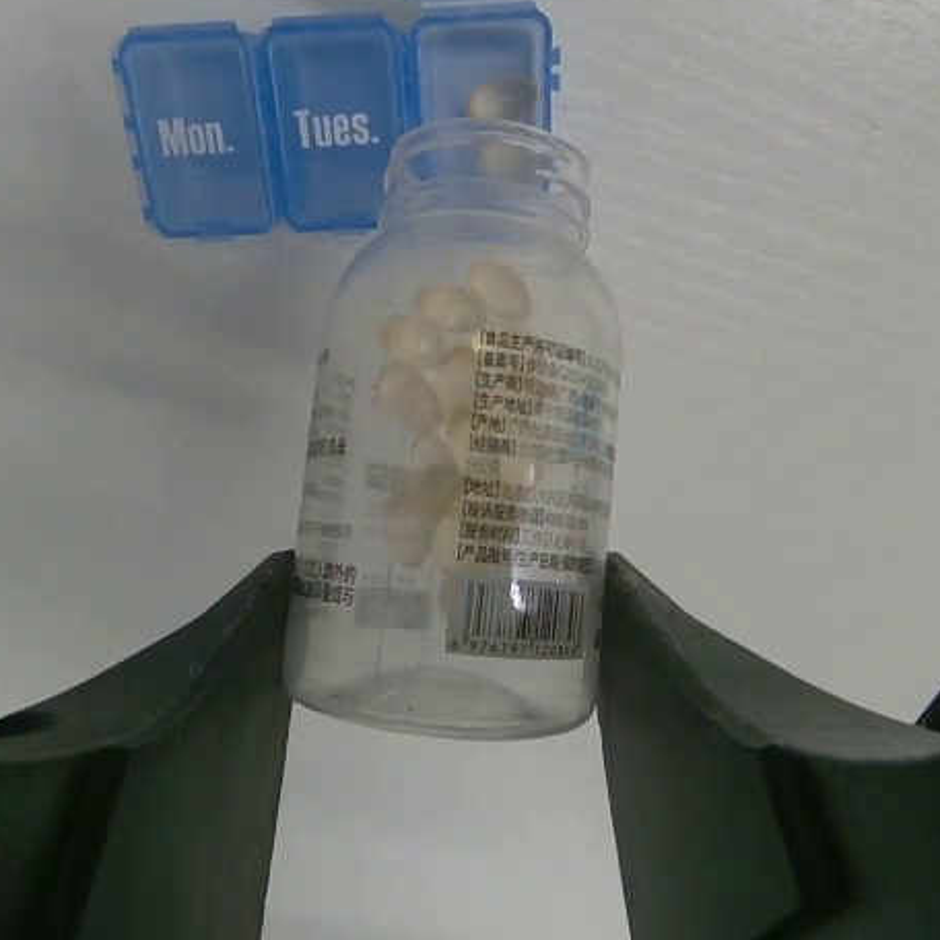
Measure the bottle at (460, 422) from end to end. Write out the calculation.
Physical size ≈ 9.2 cm
Edges: (435, 735), (486, 121)
Size in pixels = √((486 - 435)² + (735 - 121)²) = 616 px
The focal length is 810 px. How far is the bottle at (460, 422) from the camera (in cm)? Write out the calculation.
Distance from the camera = focal length × physical size / size in pixels = 810 × 9.2 / 616 = 12.1 cm
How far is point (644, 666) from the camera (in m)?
0.100
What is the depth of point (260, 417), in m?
0.211
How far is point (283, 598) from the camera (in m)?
0.128
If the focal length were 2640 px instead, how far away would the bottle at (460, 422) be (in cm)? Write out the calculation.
Distance from the camera = focal length × physical size / size in pixels = 2640 × 9.2 / 616 = 39.4 cm
